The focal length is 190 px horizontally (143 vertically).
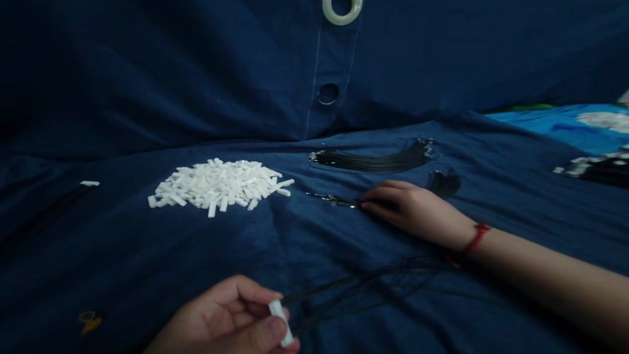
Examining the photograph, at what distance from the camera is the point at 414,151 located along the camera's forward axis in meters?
0.485

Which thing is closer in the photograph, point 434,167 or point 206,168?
point 206,168

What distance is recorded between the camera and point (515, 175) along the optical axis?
421 millimetres

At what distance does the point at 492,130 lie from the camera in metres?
0.575

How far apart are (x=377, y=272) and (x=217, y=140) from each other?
0.393 meters

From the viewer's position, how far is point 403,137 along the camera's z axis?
0.535m

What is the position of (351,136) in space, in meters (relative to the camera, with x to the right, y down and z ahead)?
(0.093, -0.143, 0.524)

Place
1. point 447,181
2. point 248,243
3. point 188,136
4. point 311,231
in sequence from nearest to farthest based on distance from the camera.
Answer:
point 248,243 → point 311,231 → point 188,136 → point 447,181

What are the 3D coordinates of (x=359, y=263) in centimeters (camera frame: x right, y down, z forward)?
(4.6, 12.4, 23.8)

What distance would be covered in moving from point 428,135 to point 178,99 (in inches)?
22.88

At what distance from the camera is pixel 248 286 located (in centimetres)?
16.6

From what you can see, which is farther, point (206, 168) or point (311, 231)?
point (206, 168)

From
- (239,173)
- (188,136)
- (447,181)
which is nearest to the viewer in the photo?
(239,173)

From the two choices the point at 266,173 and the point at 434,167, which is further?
the point at 434,167

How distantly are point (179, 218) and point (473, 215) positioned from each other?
0.417 m

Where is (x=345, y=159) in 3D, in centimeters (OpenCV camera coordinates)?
(6.4, -5.0, 43.3)

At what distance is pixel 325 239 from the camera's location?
0.852 feet

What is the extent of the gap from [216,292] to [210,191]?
0.181 meters

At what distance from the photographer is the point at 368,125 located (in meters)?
0.530

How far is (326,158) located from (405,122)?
11.65 inches

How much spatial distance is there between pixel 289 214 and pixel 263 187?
0.076 meters

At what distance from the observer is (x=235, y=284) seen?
0.542ft

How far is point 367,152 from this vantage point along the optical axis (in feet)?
1.538
